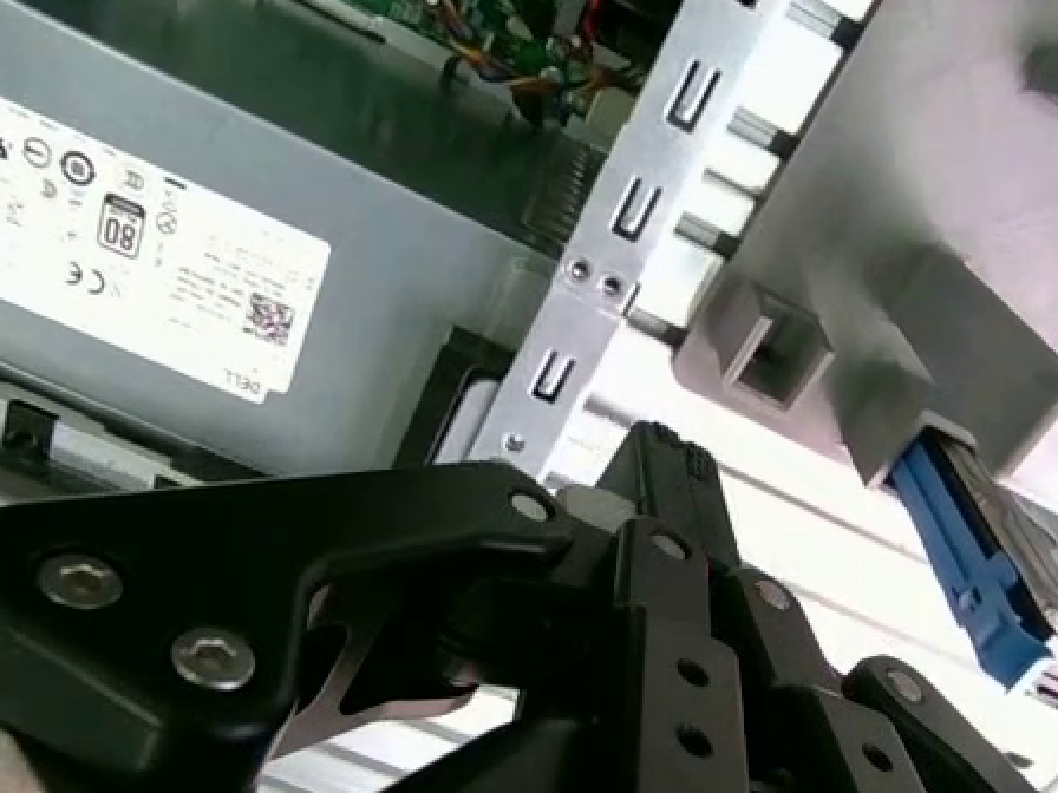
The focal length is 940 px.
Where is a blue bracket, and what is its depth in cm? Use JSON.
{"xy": [978, 579], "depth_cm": 27.0}
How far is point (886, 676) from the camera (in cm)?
11.9
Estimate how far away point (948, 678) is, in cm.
45.1
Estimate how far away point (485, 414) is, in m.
0.201
